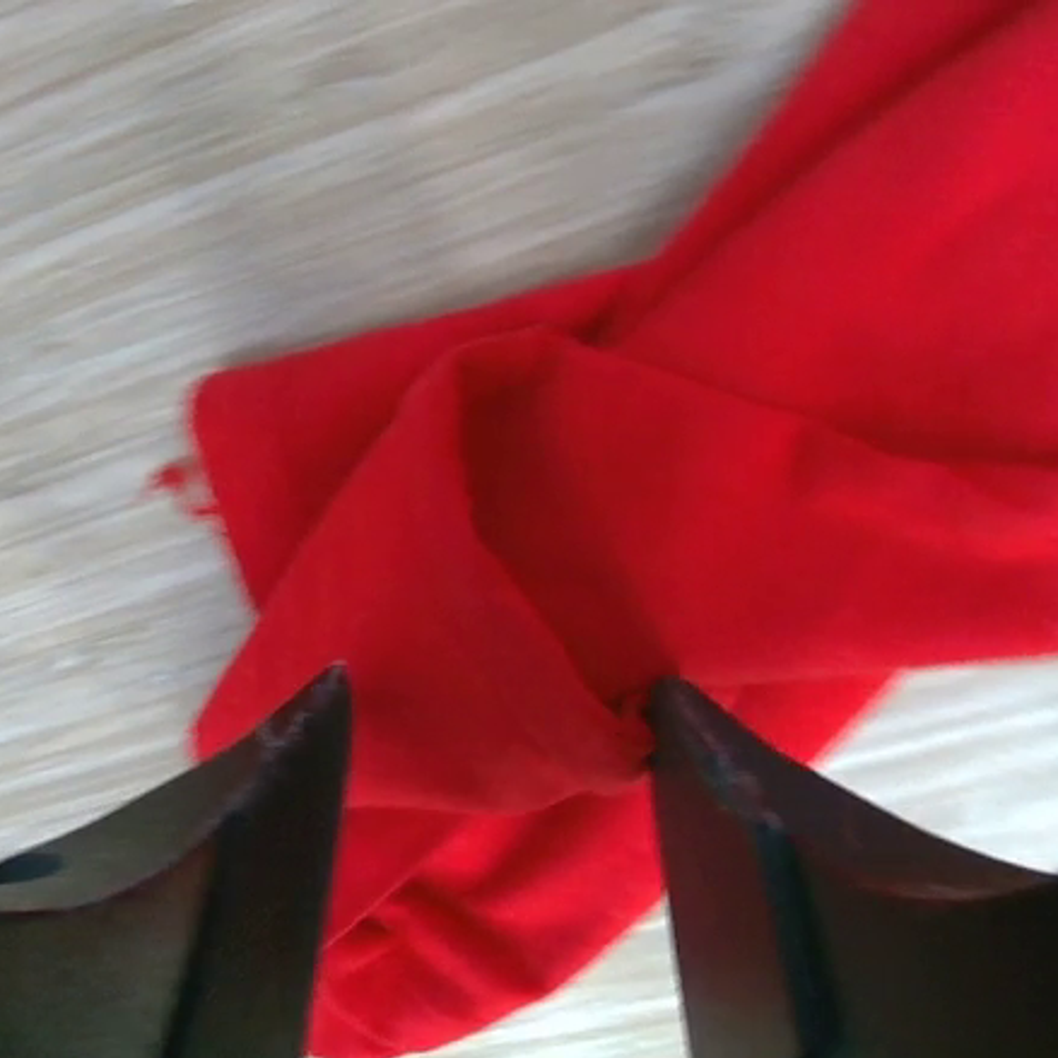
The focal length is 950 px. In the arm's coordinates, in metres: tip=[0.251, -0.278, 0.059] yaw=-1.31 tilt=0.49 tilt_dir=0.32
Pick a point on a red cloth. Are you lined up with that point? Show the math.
Red cloth: at (945, 398)
Spot straight below the gripper: (508, 668)
Offset right in the image ≈ 0.073 m
Offset up in the image ≈ 0.043 m
Image right, in the arm's axes = (cos(yaw), sin(yaw)) = (cos(-1.31), sin(-1.31)) = (0.258, -0.966)
Image up, in the arm's axes = (-sin(yaw), cos(yaw)) = (0.966, 0.258)
Move = offset right × image right + offset up × image up = 0.073 × (0.258, -0.966) + 0.043 × (0.966, 0.258) = (0.060, -0.059) m
Target = tip + move = (0.251, -0.278) + (0.060, -0.059) = (0.311, -0.337) m
Length of the move = √(0.060² + (-0.059)²) = 0.084 m
Lined up (within 0.02 m)? 0.084 ≥ 0.02, so no
